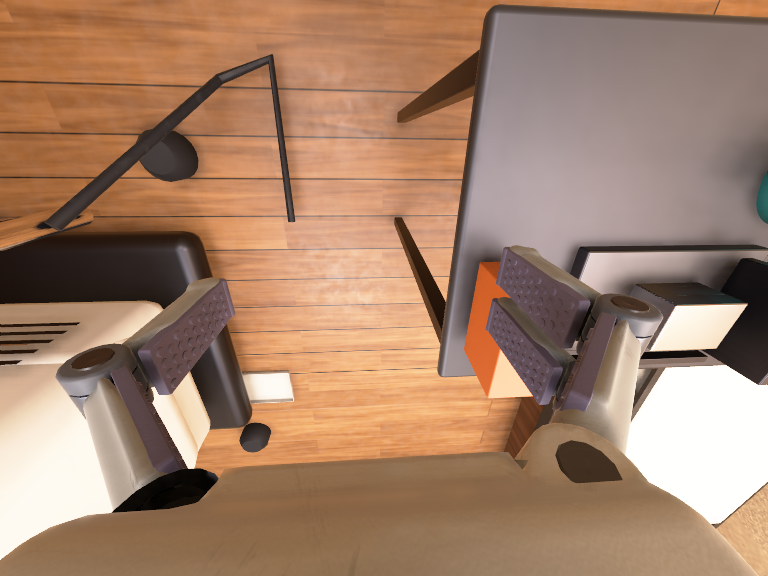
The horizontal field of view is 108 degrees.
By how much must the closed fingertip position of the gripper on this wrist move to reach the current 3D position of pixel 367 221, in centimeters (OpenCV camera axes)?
(-5.5, -25.6, 94.2)

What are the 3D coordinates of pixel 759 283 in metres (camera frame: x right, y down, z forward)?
(0.408, -0.005, 0.305)

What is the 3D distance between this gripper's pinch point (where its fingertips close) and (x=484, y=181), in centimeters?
21.3

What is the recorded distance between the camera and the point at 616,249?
30.9 cm

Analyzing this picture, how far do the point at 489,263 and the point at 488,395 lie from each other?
5.33 inches

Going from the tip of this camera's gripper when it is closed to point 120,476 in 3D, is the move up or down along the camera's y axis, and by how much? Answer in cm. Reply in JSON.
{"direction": "down", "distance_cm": 3.4}

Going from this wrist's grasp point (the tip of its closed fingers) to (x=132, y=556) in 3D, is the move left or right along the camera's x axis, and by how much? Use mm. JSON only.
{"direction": "left", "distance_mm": 17}

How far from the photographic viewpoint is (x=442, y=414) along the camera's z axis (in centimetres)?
162.0

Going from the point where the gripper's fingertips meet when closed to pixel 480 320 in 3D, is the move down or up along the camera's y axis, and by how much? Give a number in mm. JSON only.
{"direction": "down", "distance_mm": 32}

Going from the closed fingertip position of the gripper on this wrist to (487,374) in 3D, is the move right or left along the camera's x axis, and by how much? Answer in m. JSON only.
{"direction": "right", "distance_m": 0.113}

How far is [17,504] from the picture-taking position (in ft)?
1.54

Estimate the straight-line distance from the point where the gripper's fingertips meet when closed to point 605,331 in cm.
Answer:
8.8

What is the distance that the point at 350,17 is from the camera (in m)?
0.80

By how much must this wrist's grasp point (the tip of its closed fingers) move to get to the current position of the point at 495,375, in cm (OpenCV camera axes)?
(11.6, 8.2, 14.2)

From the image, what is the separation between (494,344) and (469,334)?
6.4 centimetres

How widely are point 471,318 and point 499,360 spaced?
2.77 inches

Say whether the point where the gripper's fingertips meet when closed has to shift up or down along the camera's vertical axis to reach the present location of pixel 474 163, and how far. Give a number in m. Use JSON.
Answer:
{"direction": "up", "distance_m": 0.122}

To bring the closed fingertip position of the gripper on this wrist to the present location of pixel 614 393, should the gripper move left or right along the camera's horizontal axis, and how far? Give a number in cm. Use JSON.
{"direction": "right", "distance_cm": 5.3}

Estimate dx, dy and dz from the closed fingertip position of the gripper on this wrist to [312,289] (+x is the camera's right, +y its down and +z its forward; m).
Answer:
(-0.294, 0.004, 1.060)

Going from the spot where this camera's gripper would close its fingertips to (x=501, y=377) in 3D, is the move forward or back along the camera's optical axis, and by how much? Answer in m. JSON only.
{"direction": "forward", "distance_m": 0.144}
